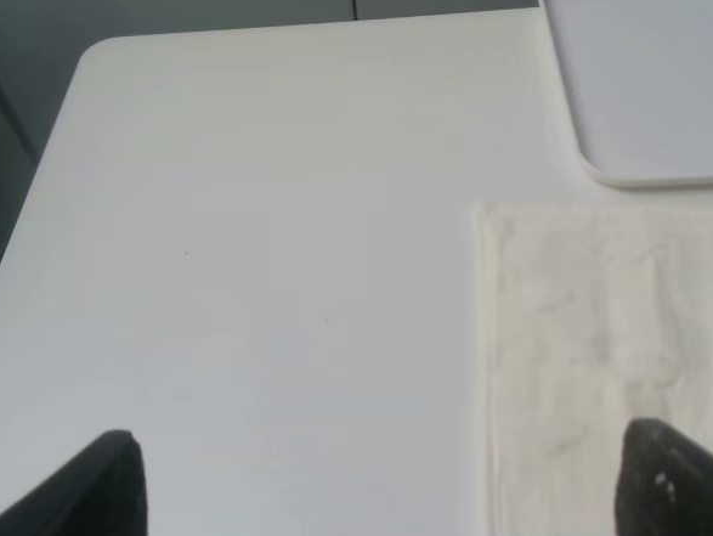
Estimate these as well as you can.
At what distance from the camera does point (x=440, y=238) appear, in metres? Tell me briefly.
In camera coordinates, point (x=440, y=238) has a depth of 0.486 metres.
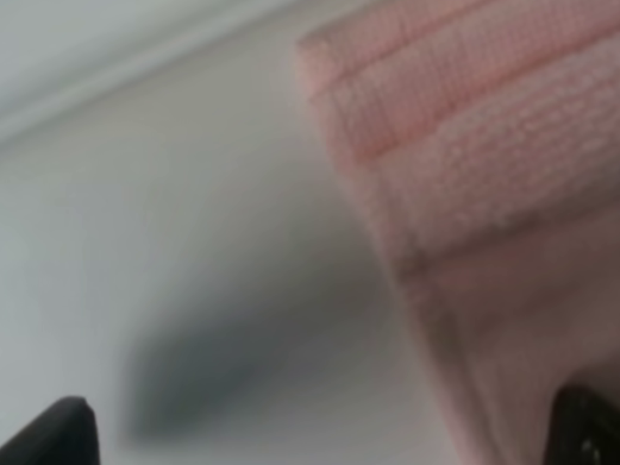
At what distance from the camera does point (x=414, y=68) appear, in metres? Tell me briefly.
In camera coordinates, point (x=414, y=68) has a depth of 0.117 metres.
